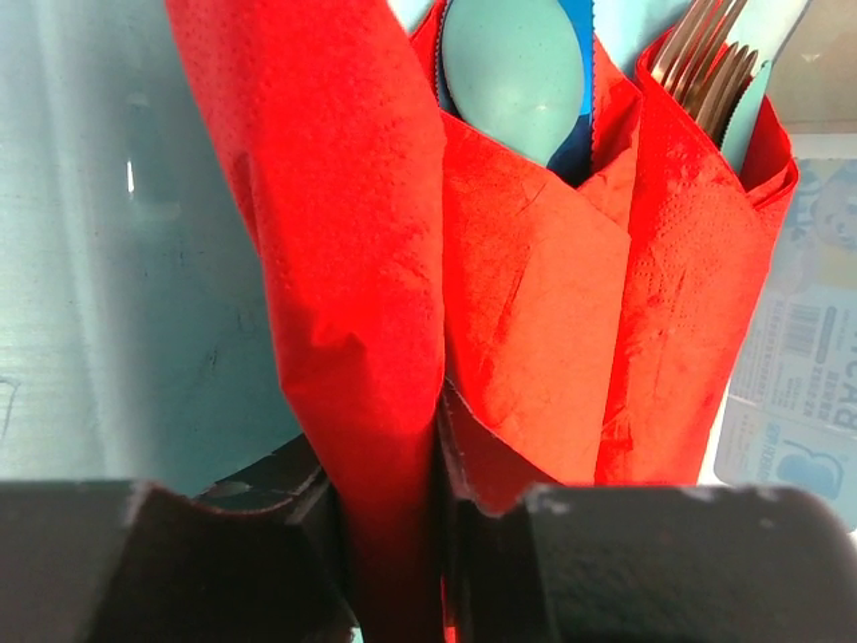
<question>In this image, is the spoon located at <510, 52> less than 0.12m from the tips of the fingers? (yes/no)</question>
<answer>yes</answer>
